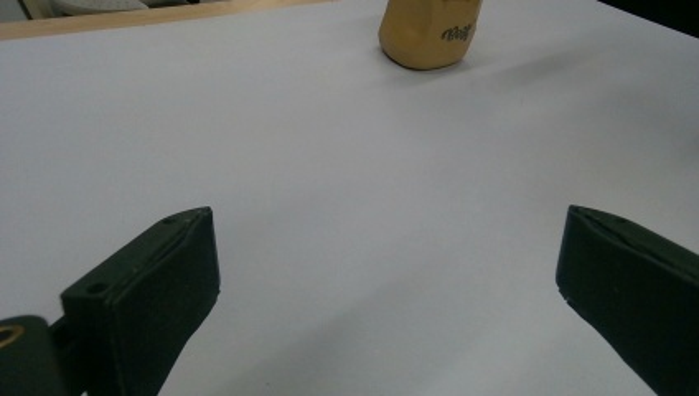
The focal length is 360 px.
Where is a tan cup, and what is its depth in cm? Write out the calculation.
Position in the image: (427, 27)
Endpoints: (379, 34), (472, 34)
Apparent span = 472 - 379 = 93 px
Physical span: about 7.9 cm
Distance from the camera = focal length * physical span / apparent span = 360 * 7.9 / 93 = 30.6 cm
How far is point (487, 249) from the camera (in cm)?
18.5
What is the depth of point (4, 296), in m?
0.14
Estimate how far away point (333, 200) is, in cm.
19.9
